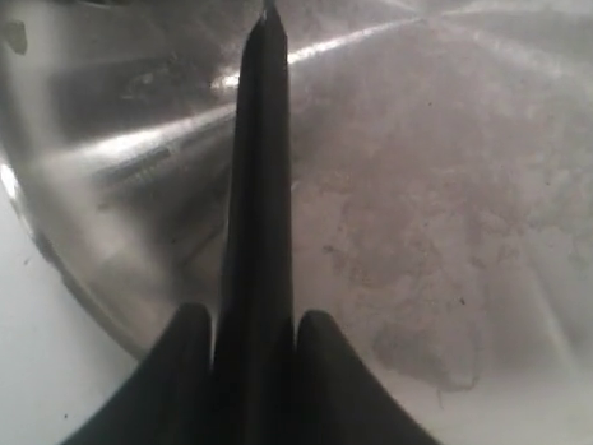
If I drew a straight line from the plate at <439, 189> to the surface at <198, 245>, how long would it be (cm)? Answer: 7.2
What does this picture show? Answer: A long, dark, pointed object between two dark fingers extends over a shiny, smudged, round metal dish or pan on a white surface.
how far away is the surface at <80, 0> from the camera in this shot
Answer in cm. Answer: 18.8
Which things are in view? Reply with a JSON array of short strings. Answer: ["round shiny metal dish or pan", "long dark pointed object", "two dark gripper fingers", "white surface"]
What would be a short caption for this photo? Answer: Dark pointed tool over a shiny metal surface
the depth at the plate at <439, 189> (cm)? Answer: 18.7
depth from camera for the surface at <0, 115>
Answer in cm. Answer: 17.1
